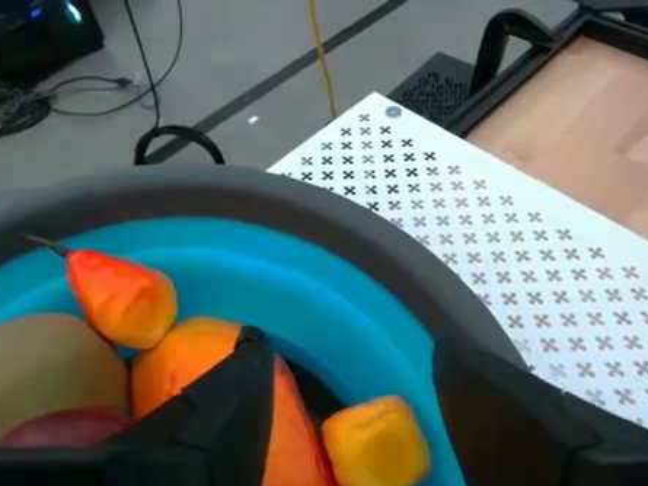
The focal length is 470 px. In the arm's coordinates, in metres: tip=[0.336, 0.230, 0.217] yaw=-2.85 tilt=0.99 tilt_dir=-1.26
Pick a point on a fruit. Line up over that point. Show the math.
Fruit: pixel (373, 437)
Spot straight below the gripper: (348, 393)
Error right in the picture ≈ 0.005 m
Error up in the picture ≈ -0.013 m
Picture right, in the arm's axes = (cos(yaw), sin(yaw)) = (cos(-2.85), sin(-2.85)) = (-0.958, -0.287)
Picture up, in the arm's axes = (-sin(yaw), cos(yaw)) = (0.287, -0.958)
Move = error right · picture right + error up · picture up = 0.005 · (-0.958, -0.287) + (-0.013) · (0.287, -0.958) = (-0.009, 0.011) m
Goal = tip + move = (0.336, 0.230) + (-0.009, 0.011) = (0.327, 0.241) m
Distance to move = √((-0.009)² + 0.011²) = 0.014 m
Lined up already (within 0.02 m)? 0.014 < 0.02, so yes
